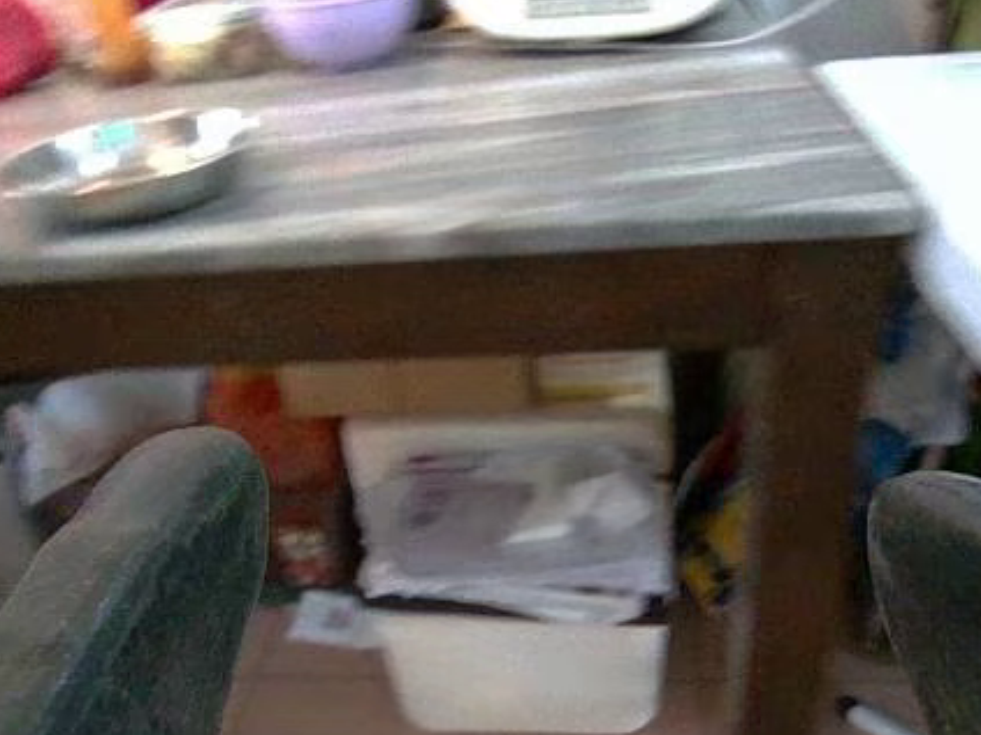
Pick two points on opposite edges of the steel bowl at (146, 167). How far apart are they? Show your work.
Physical size ≈ 14.1 cm
Edges: (2, 188), (241, 154)
Size in pixels = sqrt((241 - 2)^2 + (188 - 154)^2) = 241 px
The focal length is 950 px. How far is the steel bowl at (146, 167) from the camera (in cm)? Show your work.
Depth = focal length * physical size / size in pixels = 950 * 14.1 / 241 = 55.6 cm
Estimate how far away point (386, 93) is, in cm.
76.4
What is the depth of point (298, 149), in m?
0.650
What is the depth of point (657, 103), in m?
0.672
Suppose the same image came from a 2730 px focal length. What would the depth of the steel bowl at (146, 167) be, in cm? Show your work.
Depth = focal length * physical size / size in pixels = 2730 * 14.1 / 241 = 159.7 cm
